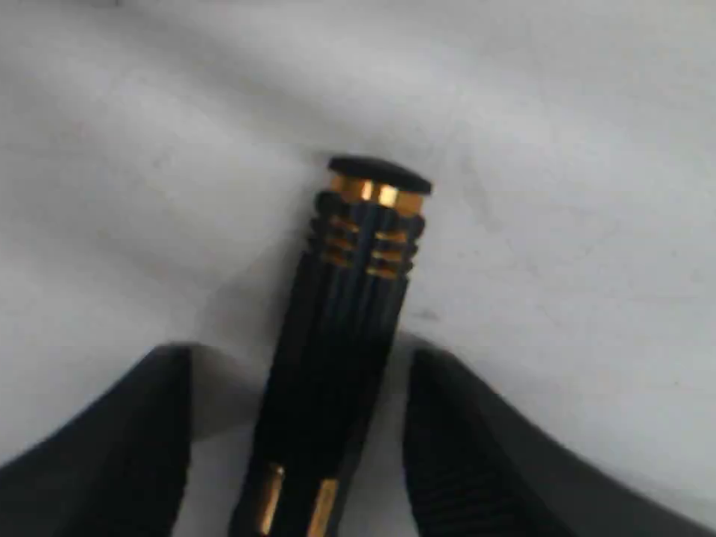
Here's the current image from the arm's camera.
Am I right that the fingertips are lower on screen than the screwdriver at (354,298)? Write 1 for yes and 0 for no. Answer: 1
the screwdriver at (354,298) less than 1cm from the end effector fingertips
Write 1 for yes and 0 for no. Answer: 0
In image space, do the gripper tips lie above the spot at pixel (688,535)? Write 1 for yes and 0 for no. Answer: 1
